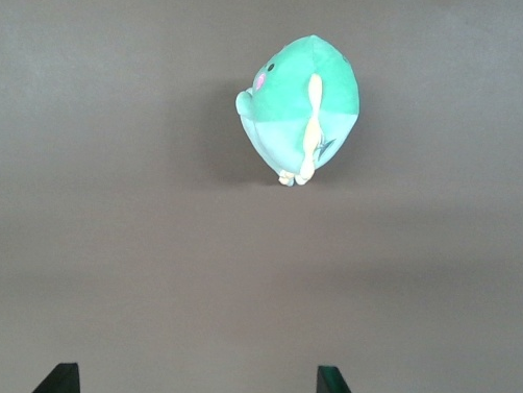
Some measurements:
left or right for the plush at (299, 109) The answer is right.
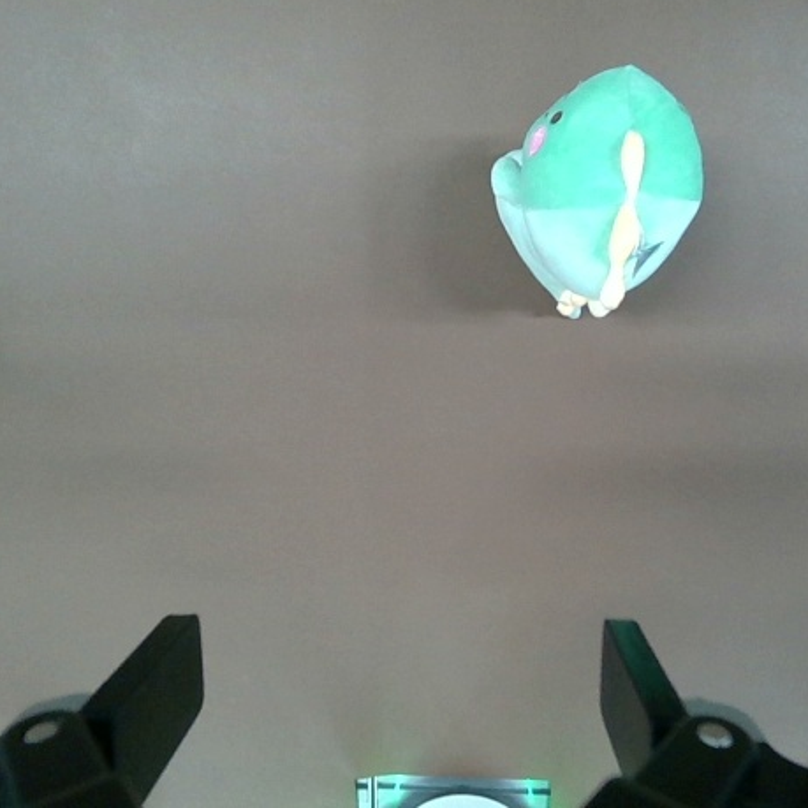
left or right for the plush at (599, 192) The answer is right.
